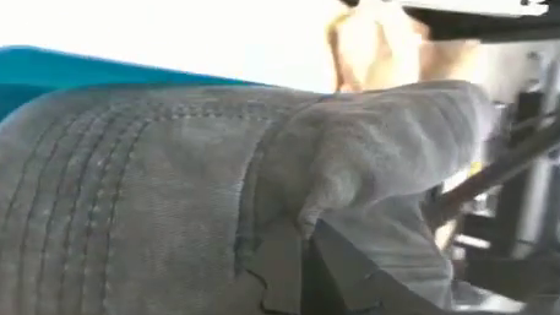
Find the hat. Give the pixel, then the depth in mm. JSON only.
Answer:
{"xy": [179, 217], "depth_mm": 107}

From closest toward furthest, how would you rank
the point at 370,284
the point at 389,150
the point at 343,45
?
the point at 370,284 < the point at 389,150 < the point at 343,45

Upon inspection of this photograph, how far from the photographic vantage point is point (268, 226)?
0.10 m

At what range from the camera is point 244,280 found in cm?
6.9

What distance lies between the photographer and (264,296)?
6.4 centimetres

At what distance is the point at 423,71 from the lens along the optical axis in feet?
1.36

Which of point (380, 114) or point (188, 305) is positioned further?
point (380, 114)

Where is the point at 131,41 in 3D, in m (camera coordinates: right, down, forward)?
(-0.078, -0.061, 0.205)

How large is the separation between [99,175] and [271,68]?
18.8cm

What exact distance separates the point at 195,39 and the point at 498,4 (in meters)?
0.30

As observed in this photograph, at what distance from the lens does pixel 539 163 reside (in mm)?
703

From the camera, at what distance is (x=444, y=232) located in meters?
0.54

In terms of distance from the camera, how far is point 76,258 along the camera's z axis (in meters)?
0.10

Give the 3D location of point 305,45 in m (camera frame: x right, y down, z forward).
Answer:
(0.019, -0.085, 0.306)

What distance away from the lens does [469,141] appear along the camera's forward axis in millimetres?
137

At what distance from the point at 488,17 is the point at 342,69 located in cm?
17.9

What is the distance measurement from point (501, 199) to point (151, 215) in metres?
0.77

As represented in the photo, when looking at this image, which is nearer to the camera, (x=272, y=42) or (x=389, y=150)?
(x=389, y=150)
